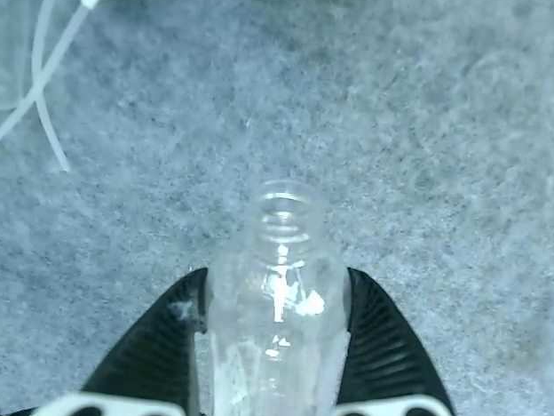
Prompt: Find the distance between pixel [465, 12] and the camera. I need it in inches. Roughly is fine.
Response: 6 in

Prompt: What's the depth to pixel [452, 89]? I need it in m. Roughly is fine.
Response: 0.15 m

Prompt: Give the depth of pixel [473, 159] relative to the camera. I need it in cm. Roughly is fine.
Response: 16 cm

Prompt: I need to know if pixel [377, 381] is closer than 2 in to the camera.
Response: no

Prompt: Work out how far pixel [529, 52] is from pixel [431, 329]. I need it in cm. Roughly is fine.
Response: 13 cm

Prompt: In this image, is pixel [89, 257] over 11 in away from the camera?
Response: no

